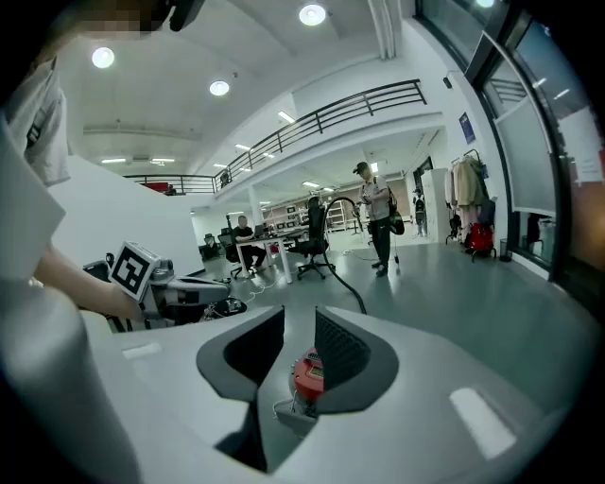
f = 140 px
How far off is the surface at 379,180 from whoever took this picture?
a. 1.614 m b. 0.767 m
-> a
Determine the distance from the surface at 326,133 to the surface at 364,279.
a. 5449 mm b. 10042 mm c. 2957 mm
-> c
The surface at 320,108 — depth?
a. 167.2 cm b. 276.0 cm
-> b
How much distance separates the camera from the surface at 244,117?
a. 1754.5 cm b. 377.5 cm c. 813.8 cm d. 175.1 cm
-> b
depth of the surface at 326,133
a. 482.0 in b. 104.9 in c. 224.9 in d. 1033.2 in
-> b
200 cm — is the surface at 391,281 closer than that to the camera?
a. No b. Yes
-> b
